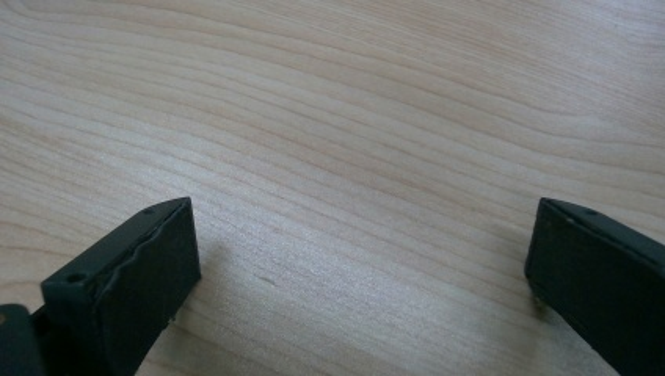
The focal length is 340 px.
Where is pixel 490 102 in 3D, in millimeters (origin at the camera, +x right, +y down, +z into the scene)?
(56, -30, 121)

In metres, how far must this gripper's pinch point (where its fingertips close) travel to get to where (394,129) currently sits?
0.029

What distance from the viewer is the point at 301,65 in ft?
0.426

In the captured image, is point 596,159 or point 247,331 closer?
point 247,331

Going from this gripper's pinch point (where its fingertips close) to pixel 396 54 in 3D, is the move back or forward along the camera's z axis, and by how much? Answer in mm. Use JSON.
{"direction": "forward", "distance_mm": 20}

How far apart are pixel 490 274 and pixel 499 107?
61 millimetres

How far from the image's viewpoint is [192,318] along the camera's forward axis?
8.9 centimetres

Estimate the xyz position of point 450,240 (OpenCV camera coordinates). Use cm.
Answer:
(3.4, 1.5, 9.8)

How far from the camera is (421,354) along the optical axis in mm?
85

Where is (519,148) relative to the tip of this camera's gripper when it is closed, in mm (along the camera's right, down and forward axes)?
(54, -20, 0)

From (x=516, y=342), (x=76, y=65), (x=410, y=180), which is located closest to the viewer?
(x=516, y=342)

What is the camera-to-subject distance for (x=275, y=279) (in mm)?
93

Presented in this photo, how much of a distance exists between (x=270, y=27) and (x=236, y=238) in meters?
0.091

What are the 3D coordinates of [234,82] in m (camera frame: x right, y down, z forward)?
(-0.036, -0.039, 0.126)

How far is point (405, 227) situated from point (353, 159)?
2.8cm

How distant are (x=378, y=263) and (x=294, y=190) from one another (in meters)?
0.034

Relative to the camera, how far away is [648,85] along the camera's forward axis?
0.125 meters

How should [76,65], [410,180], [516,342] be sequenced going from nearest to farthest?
[516,342] → [410,180] → [76,65]

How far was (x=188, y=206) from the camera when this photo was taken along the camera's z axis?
0.246ft

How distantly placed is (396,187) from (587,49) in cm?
10.2

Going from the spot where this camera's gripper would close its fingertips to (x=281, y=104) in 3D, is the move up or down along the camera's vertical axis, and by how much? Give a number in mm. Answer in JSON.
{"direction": "up", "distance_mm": 36}

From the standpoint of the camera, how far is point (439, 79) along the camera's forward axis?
127 millimetres

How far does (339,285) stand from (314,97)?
67mm

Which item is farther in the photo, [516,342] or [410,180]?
[410,180]

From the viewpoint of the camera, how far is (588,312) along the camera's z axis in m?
0.069

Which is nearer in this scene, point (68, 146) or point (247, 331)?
point (247, 331)

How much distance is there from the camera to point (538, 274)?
3.30 inches
